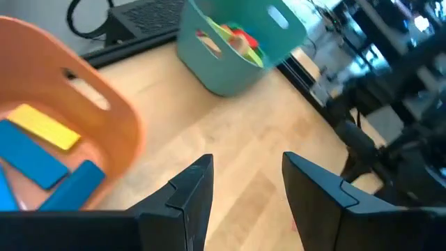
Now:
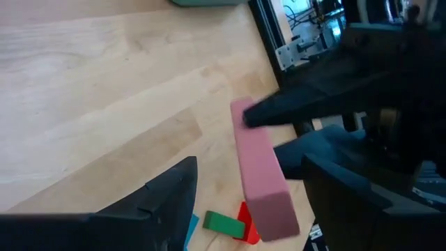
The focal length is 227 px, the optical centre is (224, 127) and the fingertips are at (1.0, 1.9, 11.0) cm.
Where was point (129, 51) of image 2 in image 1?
[207, 146]
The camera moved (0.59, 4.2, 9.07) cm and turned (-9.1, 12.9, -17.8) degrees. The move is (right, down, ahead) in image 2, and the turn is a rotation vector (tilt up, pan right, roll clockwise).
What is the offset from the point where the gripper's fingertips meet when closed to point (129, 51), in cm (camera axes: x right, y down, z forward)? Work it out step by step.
Same point in image 1: (207, 146)
Lens distortion: small
With the camera's turn undone = (207, 146) rotated by (9.1, -12.9, 17.8) degrees = (155, 96)
Shift in y = 96 − 51 = 45 px
Pixels from centre = 96 − 127 = -31 px
Depth = (focal length × move down − pixels from centre × move ahead) ÷ shift = (227 × 4.2 − (-31) × 9.07) ÷ 45 = (953.4 − (-281.17)) ÷ 45 = 1234.57 ÷ 45 = 27.4 cm
Right of the camera ≈ -11.6 cm
Down from the camera ≈ -9.3 cm
Offset = (right, down, depth) − fingertips = (-11.6, -9.3, 27.4) − (1.0, 1.9, 11.0) = (-12.6, -11.2, 16.4) cm
Between the fingers? no
